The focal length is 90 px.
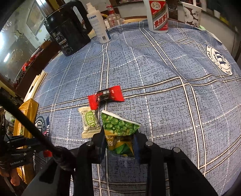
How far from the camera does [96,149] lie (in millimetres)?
73

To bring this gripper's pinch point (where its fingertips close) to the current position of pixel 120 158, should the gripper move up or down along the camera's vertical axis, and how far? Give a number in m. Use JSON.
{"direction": "down", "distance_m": 0.046}

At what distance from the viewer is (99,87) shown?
190 millimetres

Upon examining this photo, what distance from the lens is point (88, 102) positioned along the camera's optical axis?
0.18m

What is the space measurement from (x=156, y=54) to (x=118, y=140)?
207 mm

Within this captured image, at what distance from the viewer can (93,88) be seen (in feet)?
0.63

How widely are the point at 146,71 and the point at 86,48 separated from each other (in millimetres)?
283

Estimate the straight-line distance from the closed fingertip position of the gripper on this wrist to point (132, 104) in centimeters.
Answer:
4.5

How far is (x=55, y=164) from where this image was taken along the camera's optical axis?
0.158 ft

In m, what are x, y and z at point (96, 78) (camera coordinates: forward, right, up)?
(0.206, -0.055, 0.054)

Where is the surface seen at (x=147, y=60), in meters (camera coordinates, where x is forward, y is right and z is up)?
(0.166, 0.057, 0.083)

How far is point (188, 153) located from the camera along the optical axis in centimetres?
9.1

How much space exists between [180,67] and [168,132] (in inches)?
5.41

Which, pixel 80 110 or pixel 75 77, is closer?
pixel 80 110

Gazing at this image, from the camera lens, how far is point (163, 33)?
22.7 cm

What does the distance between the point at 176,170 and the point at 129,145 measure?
0.06m

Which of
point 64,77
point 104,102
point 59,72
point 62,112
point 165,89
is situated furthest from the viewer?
point 59,72

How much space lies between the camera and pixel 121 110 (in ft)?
0.50

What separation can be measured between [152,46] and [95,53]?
0.592 ft

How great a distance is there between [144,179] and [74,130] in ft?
0.49

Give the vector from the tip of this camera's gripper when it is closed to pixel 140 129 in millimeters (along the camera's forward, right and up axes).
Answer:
(1, 30, -4)

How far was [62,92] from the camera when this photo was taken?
0.23 meters

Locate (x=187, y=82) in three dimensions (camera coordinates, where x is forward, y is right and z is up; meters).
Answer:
(0.127, 0.118, 0.033)

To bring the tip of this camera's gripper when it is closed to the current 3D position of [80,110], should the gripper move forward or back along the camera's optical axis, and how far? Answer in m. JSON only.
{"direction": "forward", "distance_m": 0.022}

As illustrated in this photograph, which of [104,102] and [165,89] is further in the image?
[104,102]

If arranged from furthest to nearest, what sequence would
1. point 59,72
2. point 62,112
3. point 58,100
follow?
1. point 59,72
2. point 58,100
3. point 62,112

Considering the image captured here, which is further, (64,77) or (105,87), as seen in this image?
(64,77)
